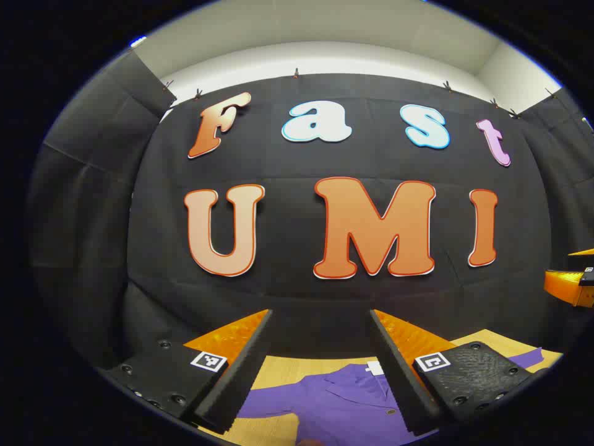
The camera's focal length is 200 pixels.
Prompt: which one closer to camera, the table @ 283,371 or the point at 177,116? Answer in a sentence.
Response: For the table @ 283,371 versus the point at 177,116, closer to the camera is the table @ 283,371.

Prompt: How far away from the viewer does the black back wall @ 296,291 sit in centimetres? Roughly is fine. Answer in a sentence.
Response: Along the camera's viewing axis, the black back wall @ 296,291 is 57 cm out.

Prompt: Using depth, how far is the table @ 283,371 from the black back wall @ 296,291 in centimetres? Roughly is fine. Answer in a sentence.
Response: The table @ 283,371 and the black back wall @ 296,291 are 35 cm apart.

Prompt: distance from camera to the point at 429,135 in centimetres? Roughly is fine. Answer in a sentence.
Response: Relative to the camera, the point at 429,135 sits at a depth of 55 cm.

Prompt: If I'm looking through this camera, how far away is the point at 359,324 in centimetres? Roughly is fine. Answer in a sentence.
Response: In this image, the depth of the point at 359,324 is roughly 55 cm.

